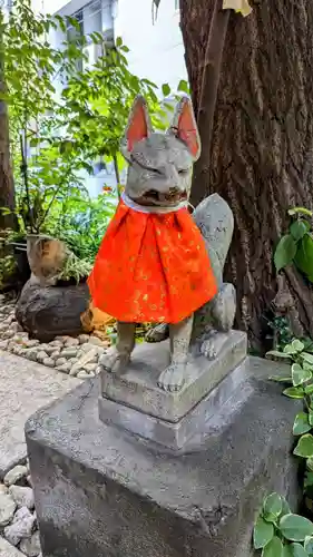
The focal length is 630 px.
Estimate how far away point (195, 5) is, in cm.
167.4
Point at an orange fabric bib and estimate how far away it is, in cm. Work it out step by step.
Location: (152, 267)
Edge pixels: (89, 276), (208, 260)
Size in the image = √((208 − 89)² + (276 − 260)²) = 120 px
True size ≈ 22.2 cm
Depth = focal length × true size / size in the image = 630 × 22.2 / 120 = 116.5 cm
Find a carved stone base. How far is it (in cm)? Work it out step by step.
Location: (155, 363)
Edge pixels: (105, 398), (244, 357)
Size in the image = √((244 − 105)² + (398 − 357)²) = 145 px
True size ≈ 29.0 cm
Depth = focal length × true size / size in the image = 630 × 29.0 / 145 = 126.0 cm
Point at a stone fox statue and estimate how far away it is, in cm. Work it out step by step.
Location: (164, 251)
Edge pixels: (144, 99), (168, 389)
Size in the image = √((168 − 144)² + (389 − 99)²) = 291 px
True size ≈ 53.5 cm
Depth = focal length × true size / size in the image = 630 × 53.5 / 291 = 115.8 cm
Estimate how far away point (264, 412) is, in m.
1.340
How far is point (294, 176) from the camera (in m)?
1.679
